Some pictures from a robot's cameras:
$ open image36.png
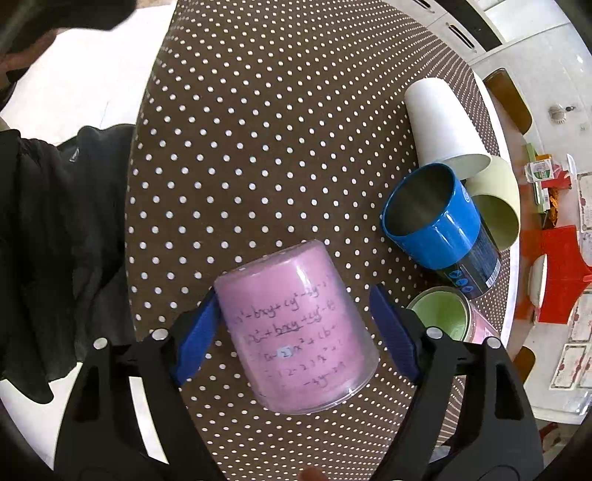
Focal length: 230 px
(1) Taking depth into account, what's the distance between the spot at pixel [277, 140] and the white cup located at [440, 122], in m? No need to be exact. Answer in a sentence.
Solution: The distance from the spot at pixel [277, 140] to the white cup located at [440, 122] is 0.15m.
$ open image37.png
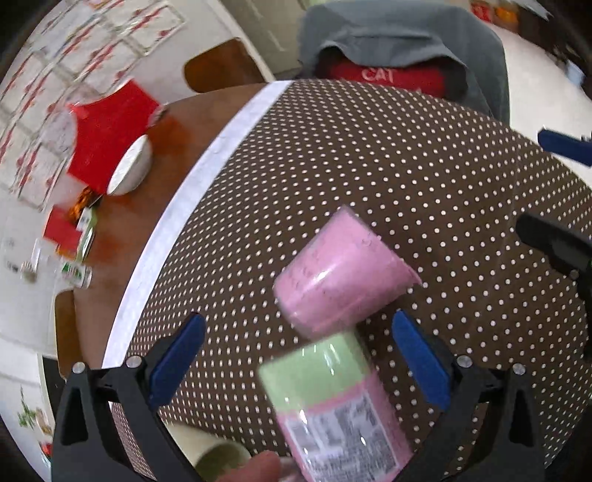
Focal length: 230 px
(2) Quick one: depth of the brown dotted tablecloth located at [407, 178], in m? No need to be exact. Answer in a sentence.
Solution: The depth at the brown dotted tablecloth located at [407, 178] is 0.19m.
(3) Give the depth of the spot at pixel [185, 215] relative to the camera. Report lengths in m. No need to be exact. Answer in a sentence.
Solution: From the lens, the spot at pixel [185, 215] is about 0.31m away.
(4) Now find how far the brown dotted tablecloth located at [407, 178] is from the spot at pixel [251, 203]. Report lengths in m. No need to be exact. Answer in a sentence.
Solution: The real-world distance between the spot at pixel [251, 203] and the brown dotted tablecloth located at [407, 178] is approximately 0.17m.
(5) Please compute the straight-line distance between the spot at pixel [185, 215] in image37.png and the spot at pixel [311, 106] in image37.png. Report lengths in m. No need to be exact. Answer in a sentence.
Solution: The distance separating the spot at pixel [185, 215] in image37.png and the spot at pixel [311, 106] in image37.png is roughly 0.24m.
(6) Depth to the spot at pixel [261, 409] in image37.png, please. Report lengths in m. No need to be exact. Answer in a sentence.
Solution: Measured from the camera, the spot at pixel [261, 409] in image37.png is 0.17m away.
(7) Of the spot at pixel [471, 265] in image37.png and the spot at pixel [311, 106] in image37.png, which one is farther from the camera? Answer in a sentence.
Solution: Ranking the spot at pixel [311, 106] in image37.png and the spot at pixel [471, 265] in image37.png by depth, the farther comes out as the spot at pixel [311, 106] in image37.png.
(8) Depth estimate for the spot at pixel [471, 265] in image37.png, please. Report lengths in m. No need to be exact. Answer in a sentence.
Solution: The spot at pixel [471, 265] in image37.png lies at roughly 0.14m from the camera.
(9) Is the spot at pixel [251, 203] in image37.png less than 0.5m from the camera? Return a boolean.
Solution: True
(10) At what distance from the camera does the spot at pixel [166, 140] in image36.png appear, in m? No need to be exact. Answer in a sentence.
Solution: From the lens, the spot at pixel [166, 140] in image36.png is about 0.13m away.
